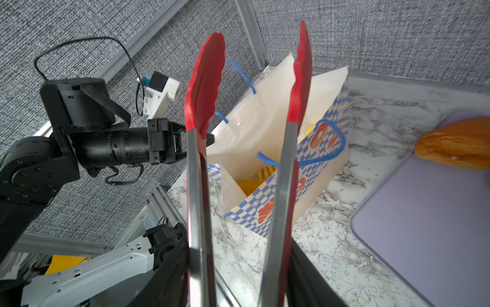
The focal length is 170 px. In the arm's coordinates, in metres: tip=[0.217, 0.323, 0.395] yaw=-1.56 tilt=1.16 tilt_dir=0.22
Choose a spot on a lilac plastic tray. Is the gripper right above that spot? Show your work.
Lilac plastic tray: pixel (421, 223)
Going straight down, the gripper lands at: (314, 280)
Offset right in the picture: about 0.221 m
Offset up in the picture: about 0.084 m
Picture right, in the arm's axes = (cos(yaw), sin(yaw)) = (cos(-1.56), sin(-1.56)) = (0.011, -1.000)
Picture up, in the arm's axes = (-sin(yaw), cos(yaw)) = (1.000, 0.011)
Move = offset right * picture right + offset up * picture up = 0.221 * (0.011, -1.000) + 0.084 * (1.000, 0.011) = (0.086, -0.220) m
Goal = tip + move = (0.217, 0.323) + (0.086, -0.220) = (0.303, 0.103) m
Length of the move = sqrt(0.086^2 + (-0.220)^2) = 0.236 m
Lined up (within 0.02 m)? 0.236 >= 0.02, so no
